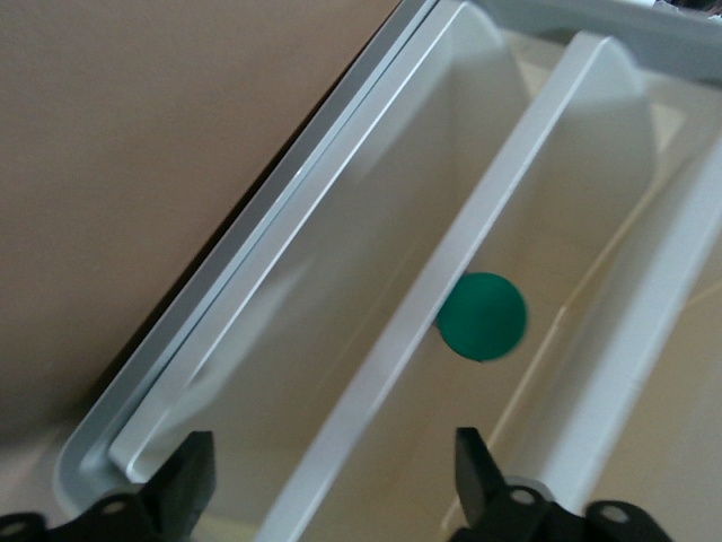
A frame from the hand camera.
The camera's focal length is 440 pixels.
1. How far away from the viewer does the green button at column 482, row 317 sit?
The depth is 0.212 metres.
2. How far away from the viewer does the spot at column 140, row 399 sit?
The depth is 0.158 metres.
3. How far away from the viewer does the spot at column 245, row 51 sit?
The depth is 0.142 metres.
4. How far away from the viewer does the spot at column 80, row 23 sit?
The depth is 0.101 metres.
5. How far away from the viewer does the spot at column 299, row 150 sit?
The depth is 0.179 metres.
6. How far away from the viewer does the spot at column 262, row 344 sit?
The depth is 0.194 metres.
